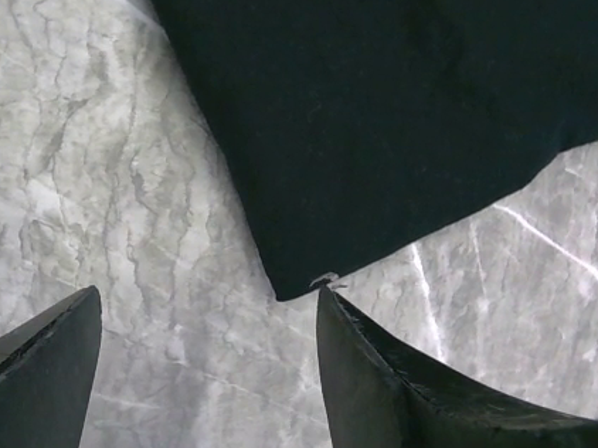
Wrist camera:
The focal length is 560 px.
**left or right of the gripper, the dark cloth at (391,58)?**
right

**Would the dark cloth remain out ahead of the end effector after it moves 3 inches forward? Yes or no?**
yes

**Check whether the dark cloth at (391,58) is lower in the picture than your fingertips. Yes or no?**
no

